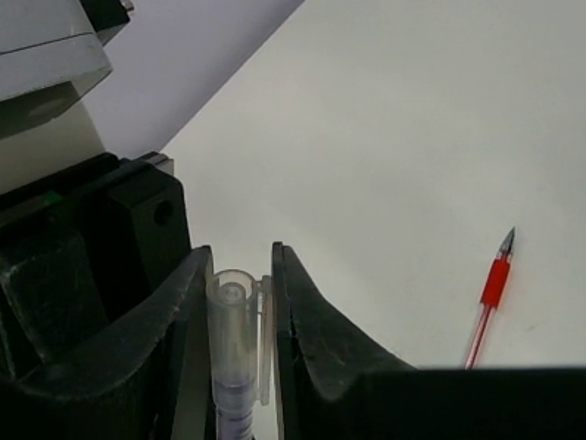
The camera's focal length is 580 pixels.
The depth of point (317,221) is 45.2 centimeters.
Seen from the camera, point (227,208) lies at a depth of 52.3 centimeters.
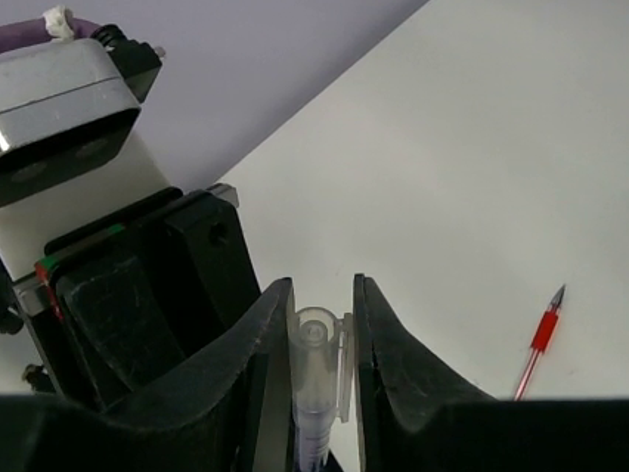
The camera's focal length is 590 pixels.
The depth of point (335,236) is 57.8 centimeters.
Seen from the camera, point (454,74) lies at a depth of 61.3 centimeters.
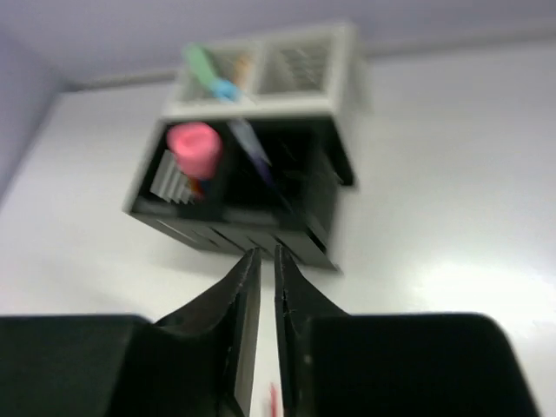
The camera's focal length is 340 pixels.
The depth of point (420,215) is 34.7 centimeters.
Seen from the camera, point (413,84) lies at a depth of 40.9 centimeters.
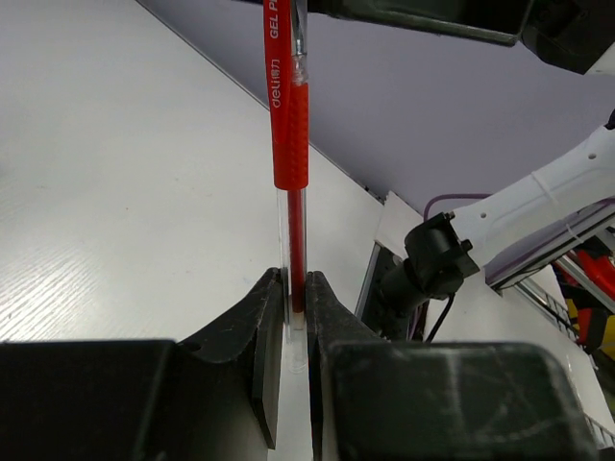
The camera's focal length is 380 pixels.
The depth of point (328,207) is 61.1 centimeters.
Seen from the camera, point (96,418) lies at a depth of 3.1 centimeters.
